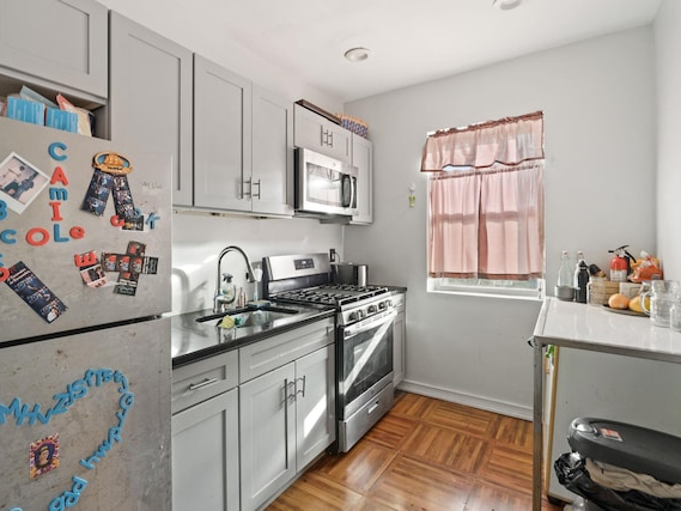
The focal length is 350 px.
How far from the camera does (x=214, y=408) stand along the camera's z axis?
1.45m

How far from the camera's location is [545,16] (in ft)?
7.22

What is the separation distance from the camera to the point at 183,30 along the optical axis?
6.62ft

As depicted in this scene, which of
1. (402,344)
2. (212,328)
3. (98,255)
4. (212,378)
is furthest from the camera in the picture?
(402,344)

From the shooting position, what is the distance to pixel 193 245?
2.09 meters

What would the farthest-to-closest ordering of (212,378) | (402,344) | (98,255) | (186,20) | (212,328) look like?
(402,344) > (186,20) > (212,328) > (212,378) > (98,255)

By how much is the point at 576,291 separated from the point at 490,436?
115 centimetres

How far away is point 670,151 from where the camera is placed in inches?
77.0

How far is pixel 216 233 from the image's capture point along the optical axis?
7.35 feet

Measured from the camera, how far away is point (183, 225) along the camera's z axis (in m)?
2.03

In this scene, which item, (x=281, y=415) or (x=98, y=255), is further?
(x=281, y=415)

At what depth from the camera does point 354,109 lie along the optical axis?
3.44 metres

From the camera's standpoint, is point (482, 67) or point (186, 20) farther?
point (482, 67)

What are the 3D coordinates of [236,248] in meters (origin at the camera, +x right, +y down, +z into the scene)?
(-0.68, -0.05, 2.26)

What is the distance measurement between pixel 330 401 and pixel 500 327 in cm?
151

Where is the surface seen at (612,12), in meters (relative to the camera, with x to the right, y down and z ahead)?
(1.64, -1.47, 2.19)

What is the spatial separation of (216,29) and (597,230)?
285 centimetres

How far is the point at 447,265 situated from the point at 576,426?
1757 mm

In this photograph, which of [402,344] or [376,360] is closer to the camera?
[376,360]

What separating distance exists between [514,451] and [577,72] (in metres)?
2.60

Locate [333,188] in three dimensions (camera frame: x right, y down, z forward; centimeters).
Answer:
(-6, -50, 265)

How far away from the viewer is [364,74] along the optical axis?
9.50 feet

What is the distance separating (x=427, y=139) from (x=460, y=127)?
0.27 m
